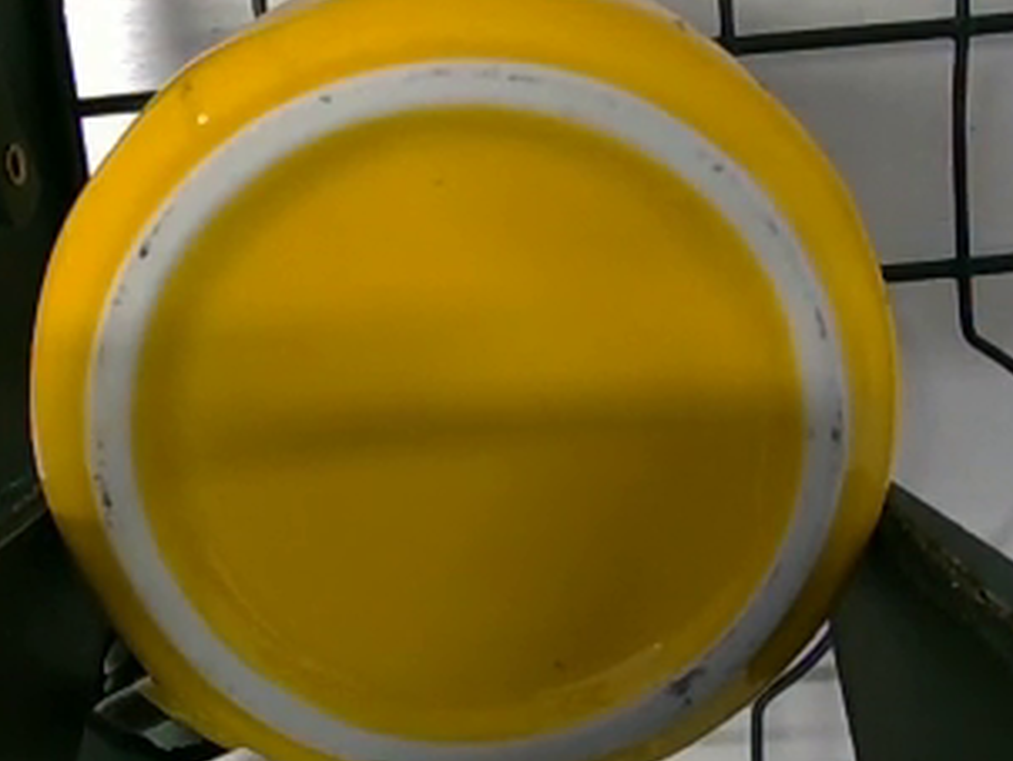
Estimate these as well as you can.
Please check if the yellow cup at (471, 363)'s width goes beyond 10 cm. no
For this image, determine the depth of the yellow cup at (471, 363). Around 12.3 cm.
